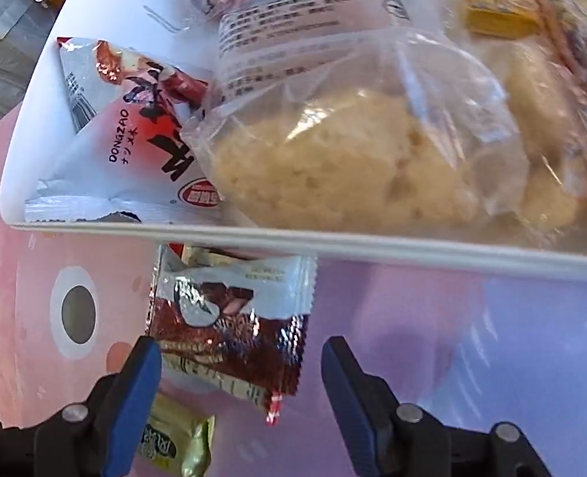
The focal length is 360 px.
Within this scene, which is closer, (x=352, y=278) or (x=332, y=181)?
(x=332, y=181)

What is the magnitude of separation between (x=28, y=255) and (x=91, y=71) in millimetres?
194

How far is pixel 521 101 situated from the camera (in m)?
0.10

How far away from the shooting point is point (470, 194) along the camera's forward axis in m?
0.10

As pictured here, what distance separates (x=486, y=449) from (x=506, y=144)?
0.08 metres

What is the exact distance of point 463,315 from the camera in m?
0.14

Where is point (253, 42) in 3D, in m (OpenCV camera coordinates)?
(-0.016, -0.093, 0.149)

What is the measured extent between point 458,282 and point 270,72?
0.400 feet

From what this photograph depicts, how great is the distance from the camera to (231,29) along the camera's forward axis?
0.16 meters

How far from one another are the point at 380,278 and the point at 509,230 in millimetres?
66

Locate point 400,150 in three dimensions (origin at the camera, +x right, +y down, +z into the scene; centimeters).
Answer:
(3.0, -2.4, 9.3)

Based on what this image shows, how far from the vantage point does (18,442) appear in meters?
0.06

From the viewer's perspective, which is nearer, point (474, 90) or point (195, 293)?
point (474, 90)

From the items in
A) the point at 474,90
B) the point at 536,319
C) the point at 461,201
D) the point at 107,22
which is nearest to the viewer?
the point at 474,90

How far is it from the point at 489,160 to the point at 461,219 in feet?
0.07

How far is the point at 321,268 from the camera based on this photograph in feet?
0.54

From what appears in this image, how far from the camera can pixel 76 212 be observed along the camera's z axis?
12.3 centimetres

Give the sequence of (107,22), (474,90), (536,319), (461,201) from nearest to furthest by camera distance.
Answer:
(474,90), (461,201), (536,319), (107,22)

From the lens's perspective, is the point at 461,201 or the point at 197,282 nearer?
the point at 461,201

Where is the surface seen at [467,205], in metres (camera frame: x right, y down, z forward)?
(0.053, -0.010, 0.099)

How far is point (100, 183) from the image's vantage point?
13.2cm

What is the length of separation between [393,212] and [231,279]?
0.07 meters

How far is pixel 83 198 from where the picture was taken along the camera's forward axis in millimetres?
127
